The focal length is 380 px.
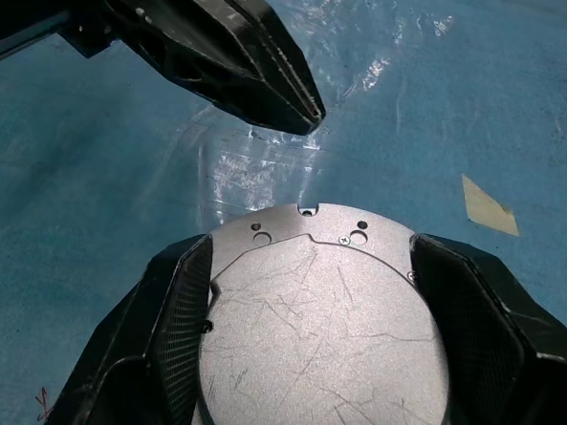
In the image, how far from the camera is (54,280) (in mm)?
123

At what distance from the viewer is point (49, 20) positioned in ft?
0.330

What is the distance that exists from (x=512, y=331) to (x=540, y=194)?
0.536 ft

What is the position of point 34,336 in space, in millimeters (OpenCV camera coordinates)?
(-77, 38, 113)

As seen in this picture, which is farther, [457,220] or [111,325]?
[457,220]

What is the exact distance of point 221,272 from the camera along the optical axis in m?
0.096

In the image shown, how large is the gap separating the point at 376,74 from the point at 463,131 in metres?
0.059

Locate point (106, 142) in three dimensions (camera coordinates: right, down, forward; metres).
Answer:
(-0.076, -0.030, 0.159)

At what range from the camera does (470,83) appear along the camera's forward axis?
237mm

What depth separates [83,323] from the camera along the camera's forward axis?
118mm

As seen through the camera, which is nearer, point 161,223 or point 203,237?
point 203,237

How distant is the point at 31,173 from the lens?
14.4 cm

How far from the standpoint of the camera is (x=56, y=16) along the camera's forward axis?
101 mm

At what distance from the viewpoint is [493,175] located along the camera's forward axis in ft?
0.641

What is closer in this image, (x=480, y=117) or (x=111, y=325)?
(x=111, y=325)

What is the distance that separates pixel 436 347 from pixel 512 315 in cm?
2.1

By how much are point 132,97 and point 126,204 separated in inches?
2.43
